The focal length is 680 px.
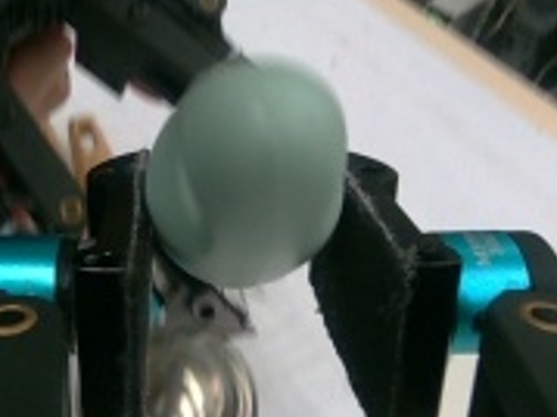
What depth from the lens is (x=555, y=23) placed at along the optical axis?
1.635m

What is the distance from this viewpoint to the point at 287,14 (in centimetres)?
53.7

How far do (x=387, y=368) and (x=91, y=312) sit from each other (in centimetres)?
3.4

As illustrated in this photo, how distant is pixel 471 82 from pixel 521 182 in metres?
0.109

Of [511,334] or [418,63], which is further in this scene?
[418,63]

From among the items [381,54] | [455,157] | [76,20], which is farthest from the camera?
[381,54]

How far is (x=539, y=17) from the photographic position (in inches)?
65.27

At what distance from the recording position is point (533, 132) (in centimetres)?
49.7

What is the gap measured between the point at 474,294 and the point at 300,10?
1.640 ft

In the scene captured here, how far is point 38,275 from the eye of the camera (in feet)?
0.238

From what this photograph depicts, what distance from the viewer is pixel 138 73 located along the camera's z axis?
18.1 cm

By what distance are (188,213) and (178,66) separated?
97 mm

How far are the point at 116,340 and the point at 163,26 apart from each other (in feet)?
0.360

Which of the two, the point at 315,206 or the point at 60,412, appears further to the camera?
the point at 315,206

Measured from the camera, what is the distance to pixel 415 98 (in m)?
0.494

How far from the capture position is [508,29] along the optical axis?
67.90 inches

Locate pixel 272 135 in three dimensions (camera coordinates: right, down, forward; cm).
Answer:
(-0.1, -0.8, 7.2)

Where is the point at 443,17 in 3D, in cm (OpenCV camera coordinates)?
(39.8, -47.5, 174.3)

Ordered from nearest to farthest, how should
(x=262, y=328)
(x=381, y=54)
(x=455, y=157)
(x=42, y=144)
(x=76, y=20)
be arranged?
(x=42, y=144) < (x=76, y=20) < (x=262, y=328) < (x=455, y=157) < (x=381, y=54)

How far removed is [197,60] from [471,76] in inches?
15.90

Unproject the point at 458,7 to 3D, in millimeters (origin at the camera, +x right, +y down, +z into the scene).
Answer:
(442, -505, 1770)

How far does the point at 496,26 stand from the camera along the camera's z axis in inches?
68.61
